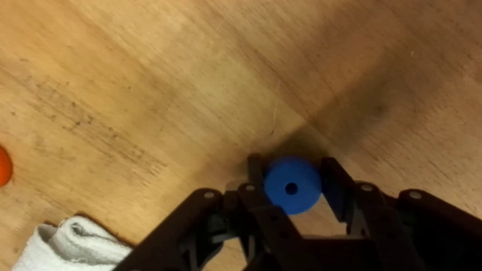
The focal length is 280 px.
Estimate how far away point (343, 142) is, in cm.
16.7
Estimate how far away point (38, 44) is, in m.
0.157
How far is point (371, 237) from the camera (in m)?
0.089
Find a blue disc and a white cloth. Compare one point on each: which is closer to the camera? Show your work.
Blue disc: at (293, 179), depth ≈ 16.0 cm
White cloth: at (76, 247), depth ≈ 18.7 cm
Depths: 16.0 < 18.7
Closer to the camera: blue disc
